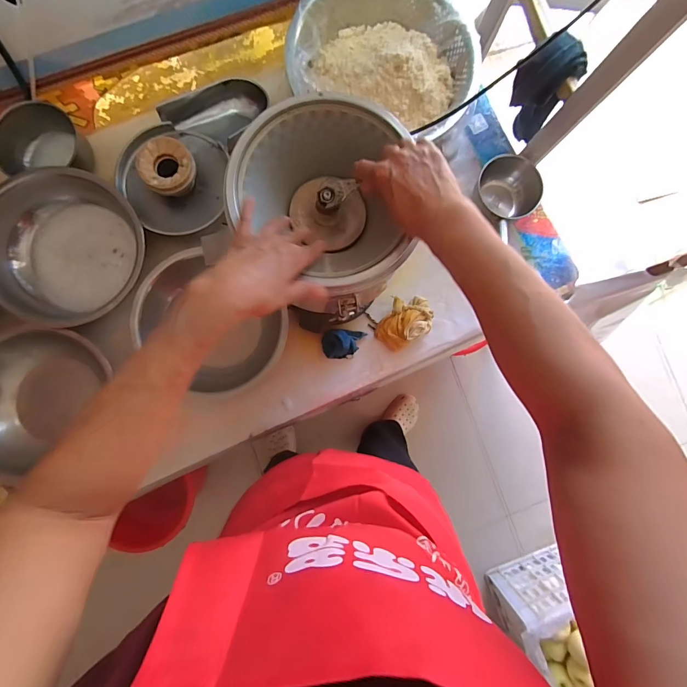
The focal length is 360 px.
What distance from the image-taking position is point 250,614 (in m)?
0.210

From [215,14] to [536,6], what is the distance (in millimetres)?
657

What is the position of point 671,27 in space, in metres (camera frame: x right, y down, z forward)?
(0.475, -0.457, 0.525)

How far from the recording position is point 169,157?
0.731 meters

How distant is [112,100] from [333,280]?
85.0 centimetres

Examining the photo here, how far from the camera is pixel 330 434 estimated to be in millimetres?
1423

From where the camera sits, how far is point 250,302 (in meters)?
0.320

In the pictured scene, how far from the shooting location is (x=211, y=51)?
2.782ft

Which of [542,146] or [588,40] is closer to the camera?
[542,146]

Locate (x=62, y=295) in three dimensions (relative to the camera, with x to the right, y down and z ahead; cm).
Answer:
(-60.1, -10.3, 77.8)

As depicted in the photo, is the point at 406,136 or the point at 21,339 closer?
the point at 406,136

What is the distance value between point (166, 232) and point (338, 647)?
823 millimetres

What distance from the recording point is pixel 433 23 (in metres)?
0.841

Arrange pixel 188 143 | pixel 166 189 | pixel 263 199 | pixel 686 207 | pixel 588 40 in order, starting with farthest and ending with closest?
pixel 588 40, pixel 686 207, pixel 188 143, pixel 166 189, pixel 263 199

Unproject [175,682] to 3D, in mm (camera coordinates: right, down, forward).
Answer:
(-80, 161, 172)

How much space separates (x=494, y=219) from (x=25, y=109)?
3.382ft

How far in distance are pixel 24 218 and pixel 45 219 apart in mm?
36

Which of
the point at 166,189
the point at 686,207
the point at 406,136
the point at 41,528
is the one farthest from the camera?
the point at 686,207

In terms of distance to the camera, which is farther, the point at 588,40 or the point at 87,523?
the point at 588,40

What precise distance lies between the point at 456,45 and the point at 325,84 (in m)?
0.308

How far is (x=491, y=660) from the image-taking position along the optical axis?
0.183 metres

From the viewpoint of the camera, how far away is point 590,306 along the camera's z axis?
29.57 inches

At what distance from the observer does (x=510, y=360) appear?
11.44 inches
